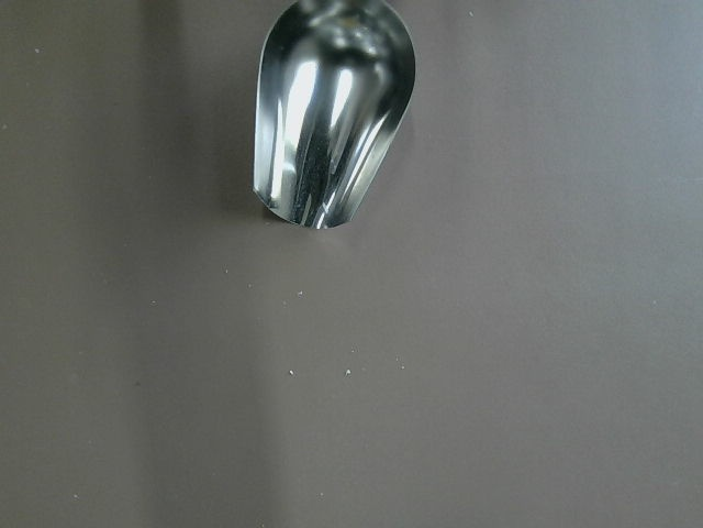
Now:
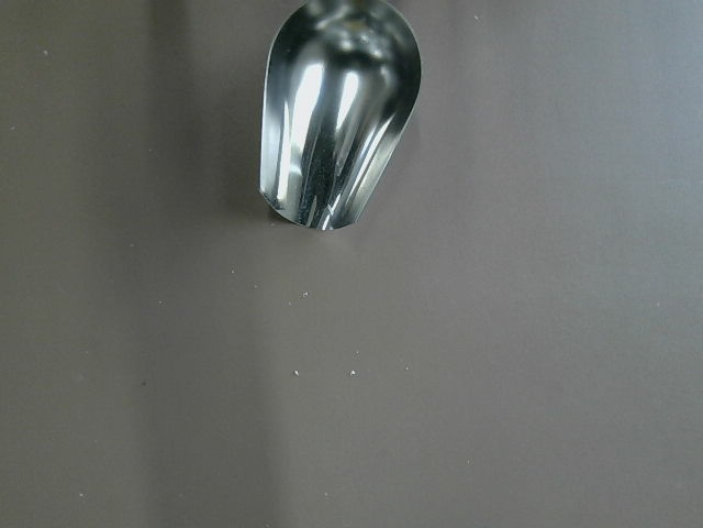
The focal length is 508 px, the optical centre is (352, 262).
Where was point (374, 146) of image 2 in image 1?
[368, 144]
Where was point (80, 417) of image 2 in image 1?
[74, 418]
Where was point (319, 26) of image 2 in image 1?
[312, 24]
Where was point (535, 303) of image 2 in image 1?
[531, 301]
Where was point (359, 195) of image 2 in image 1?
[354, 193]
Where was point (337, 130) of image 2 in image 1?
[332, 128]
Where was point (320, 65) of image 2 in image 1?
[313, 62]
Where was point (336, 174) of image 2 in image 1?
[331, 172]
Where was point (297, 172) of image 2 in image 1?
[291, 170]
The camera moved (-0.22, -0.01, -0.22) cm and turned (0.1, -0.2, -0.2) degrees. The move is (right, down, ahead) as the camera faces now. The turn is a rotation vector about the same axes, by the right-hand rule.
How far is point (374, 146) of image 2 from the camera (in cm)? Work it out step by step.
Match in image 1: (368, 144)
Lens distortion: small
With the camera's turn undone = (368, 144) rotated by (-0.1, 0.2, 0.2) degrees = (370, 145)
Parallax in x = 370 - 374 = -4 px, too small to triangulate
Depth by eye ~ 32.9 cm
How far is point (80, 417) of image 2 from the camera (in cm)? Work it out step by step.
Match in image 1: (74, 418)
Lens distortion: small
With the camera's turn undone = (74, 418) rotated by (-0.1, 0.2, 0.2) degrees = (76, 418)
Parallax in x = 76 - 80 = -4 px, too small to triangulate
Depth by eye ~ 35.2 cm
